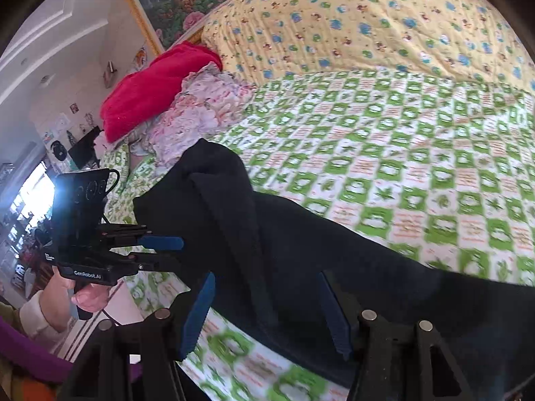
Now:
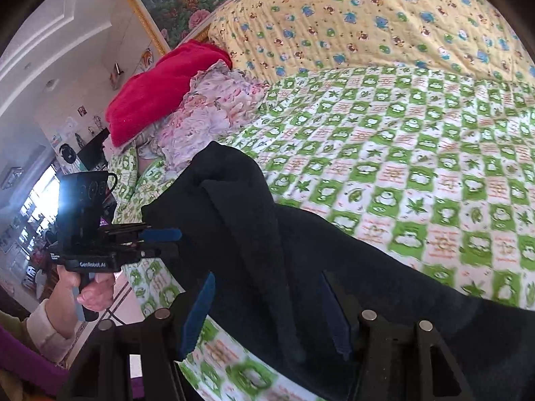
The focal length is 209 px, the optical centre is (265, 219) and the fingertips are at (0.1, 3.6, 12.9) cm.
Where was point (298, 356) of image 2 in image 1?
[272, 323]
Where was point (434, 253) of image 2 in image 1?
[399, 233]
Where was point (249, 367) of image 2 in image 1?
[229, 336]
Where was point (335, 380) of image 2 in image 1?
[314, 353]
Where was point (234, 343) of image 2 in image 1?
[215, 315]
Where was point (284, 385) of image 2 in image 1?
[260, 353]
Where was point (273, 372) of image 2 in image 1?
[250, 340]
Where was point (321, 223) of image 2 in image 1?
[297, 209]
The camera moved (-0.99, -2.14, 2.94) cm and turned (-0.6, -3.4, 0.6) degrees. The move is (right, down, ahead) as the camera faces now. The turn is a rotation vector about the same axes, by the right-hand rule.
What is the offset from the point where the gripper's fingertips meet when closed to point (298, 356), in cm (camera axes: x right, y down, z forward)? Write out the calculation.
In image 1: (272, 323)
Lens distortion: too large to triangulate
Estimated depth ≈ 13.7 cm
Right of the camera ≈ 2.6 cm
Down from the camera ≈ 10.8 cm
Offset = (right, down, depth) - fingertips = (2.6, 10.8, 13.7) - (0.1, 3.6, 12.9) = (2.5, 7.2, 0.8) cm
Would closing now pinch that exact spot? no
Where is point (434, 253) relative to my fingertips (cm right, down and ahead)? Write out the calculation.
In image 1: (399, 233)
Lens distortion: too large to triangulate
Estimated depth ≈ 15.2 cm
Right of the camera ≈ 16.5 cm
Down from the camera ≈ 3.3 cm
Offset = (right, down, depth) - fingertips = (16.5, 3.3, 15.2) - (0.1, 3.6, 12.9) = (16.4, -0.3, 2.3) cm
Would closing now pinch that exact spot? no
